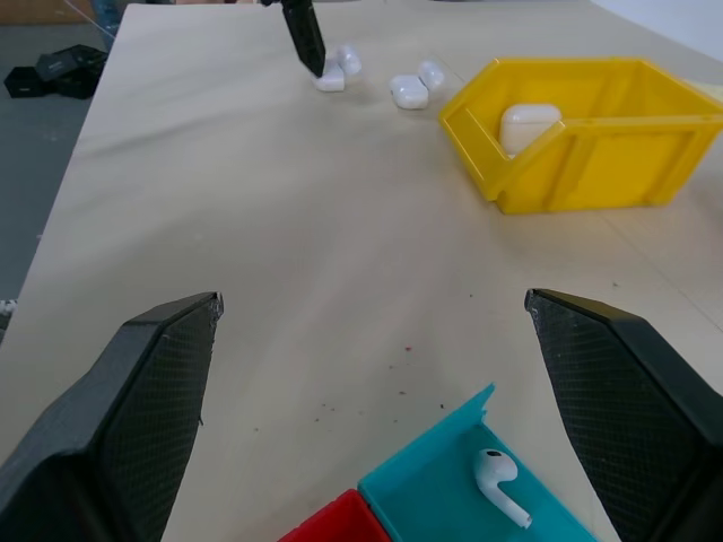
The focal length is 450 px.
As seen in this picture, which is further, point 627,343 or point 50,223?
point 50,223

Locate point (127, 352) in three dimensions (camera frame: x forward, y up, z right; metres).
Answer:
(0.067, -0.012, -0.035)

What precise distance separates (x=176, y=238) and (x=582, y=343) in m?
0.29

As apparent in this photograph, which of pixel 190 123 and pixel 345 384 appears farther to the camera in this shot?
pixel 190 123

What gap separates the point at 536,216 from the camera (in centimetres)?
34.2

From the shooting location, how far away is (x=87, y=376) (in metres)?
0.06

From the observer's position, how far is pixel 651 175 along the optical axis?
1.115 ft

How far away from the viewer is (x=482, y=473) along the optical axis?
185 millimetres

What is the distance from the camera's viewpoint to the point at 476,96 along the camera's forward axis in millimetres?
379

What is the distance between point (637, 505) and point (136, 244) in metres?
0.31

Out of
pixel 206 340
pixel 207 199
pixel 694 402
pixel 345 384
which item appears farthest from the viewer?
pixel 207 199

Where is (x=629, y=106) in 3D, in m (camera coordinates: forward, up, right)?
(0.409, 0.153, 0.254)

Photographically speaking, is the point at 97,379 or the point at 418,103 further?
the point at 418,103

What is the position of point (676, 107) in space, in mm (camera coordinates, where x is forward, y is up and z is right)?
(370, 138, 268)

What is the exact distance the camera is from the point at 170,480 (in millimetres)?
71

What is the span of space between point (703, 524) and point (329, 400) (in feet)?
0.60

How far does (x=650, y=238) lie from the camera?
33.9cm

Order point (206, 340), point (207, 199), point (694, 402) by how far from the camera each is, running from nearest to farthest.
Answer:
point (694, 402)
point (206, 340)
point (207, 199)

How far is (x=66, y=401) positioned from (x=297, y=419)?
0.17 metres

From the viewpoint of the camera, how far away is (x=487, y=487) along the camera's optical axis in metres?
0.18

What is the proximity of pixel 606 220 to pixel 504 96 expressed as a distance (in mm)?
137

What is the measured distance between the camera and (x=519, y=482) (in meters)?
0.19

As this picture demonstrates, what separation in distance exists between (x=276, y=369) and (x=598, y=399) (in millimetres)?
188
